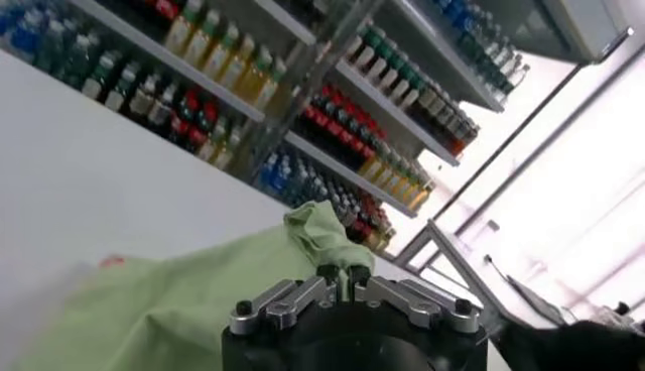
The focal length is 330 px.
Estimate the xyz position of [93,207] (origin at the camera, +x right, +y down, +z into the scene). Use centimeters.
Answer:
(-24.0, 1.9, 33.8)

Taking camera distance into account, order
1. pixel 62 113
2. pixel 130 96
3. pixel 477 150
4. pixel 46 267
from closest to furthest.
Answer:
1. pixel 46 267
2. pixel 62 113
3. pixel 130 96
4. pixel 477 150

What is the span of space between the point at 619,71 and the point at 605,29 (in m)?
1.309

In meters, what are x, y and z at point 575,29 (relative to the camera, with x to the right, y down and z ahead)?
(1.054, -0.669, 1.380)

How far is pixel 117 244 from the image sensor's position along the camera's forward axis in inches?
12.78

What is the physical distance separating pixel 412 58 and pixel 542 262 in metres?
2.574

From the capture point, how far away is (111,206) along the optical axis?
35.6cm

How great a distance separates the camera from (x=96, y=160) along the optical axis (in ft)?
1.283

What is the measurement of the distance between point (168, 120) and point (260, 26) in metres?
0.567

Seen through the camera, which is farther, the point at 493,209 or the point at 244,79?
the point at 493,209

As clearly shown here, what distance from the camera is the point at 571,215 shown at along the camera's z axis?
2930 mm

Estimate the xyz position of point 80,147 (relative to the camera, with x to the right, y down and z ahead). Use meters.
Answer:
(-0.291, -0.049, 0.389)

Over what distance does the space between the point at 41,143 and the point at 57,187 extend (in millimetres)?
66

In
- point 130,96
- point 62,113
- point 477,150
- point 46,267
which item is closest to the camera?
point 46,267

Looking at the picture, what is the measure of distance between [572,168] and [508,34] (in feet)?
5.142

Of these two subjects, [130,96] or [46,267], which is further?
[130,96]

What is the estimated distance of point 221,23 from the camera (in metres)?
1.193

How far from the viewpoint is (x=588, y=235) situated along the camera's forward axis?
3.104m

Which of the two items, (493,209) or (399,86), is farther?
(493,209)

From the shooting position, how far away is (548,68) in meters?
2.153

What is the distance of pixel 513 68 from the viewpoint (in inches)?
63.19

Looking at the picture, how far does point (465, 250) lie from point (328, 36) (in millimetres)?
1125

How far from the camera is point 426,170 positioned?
6.220ft
